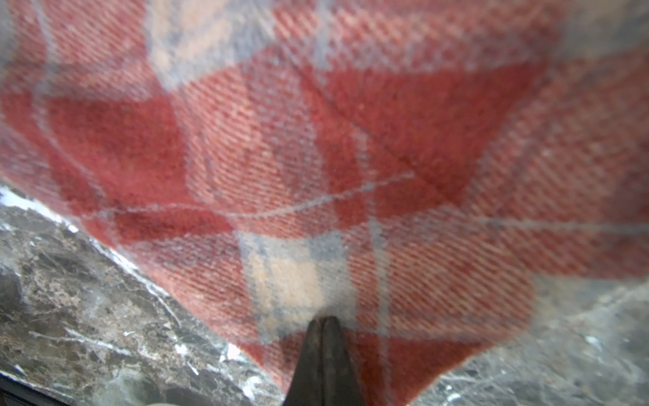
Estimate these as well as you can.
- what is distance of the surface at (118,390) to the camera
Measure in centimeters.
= 15.5
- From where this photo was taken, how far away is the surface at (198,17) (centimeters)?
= 5.9
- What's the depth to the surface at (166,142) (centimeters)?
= 7.3
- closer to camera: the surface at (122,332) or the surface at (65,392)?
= surface at (122,332)
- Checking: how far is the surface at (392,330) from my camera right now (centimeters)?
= 8.3
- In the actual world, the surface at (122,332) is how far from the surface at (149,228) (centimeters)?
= 9.0
